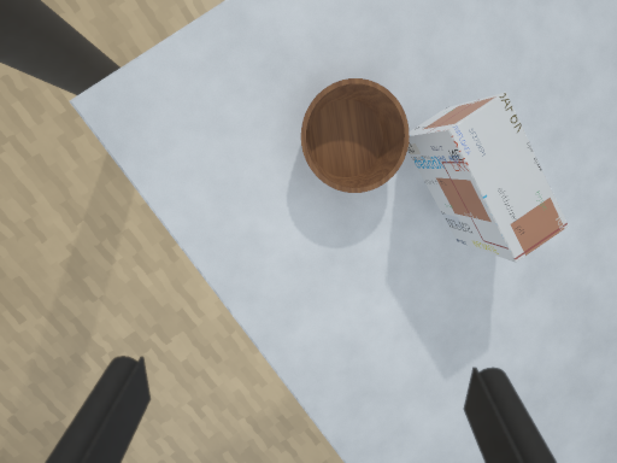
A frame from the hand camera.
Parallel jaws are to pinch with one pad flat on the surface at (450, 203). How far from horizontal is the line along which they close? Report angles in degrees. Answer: 0
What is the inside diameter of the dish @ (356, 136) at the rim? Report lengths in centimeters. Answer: 8.2
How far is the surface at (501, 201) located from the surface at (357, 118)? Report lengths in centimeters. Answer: 13.7
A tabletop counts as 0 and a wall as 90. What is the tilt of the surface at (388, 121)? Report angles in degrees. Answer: 74
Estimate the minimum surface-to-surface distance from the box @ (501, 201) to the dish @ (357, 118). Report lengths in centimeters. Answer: 0.6
